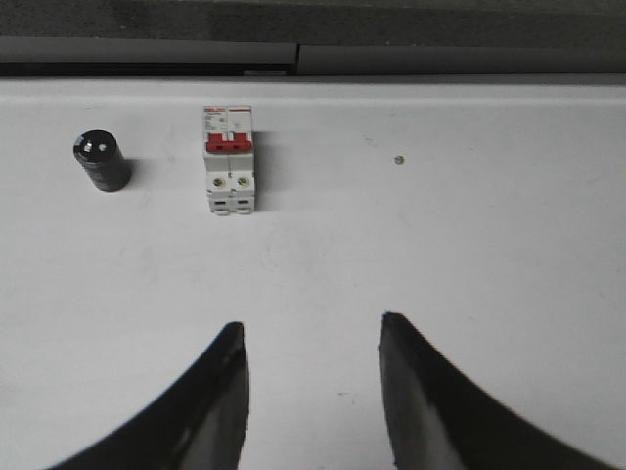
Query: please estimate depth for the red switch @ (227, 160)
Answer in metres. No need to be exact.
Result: 0.34 metres
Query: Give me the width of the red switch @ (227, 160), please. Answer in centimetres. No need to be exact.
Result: 4 centimetres
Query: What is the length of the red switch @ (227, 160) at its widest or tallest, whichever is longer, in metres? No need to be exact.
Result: 0.08 metres
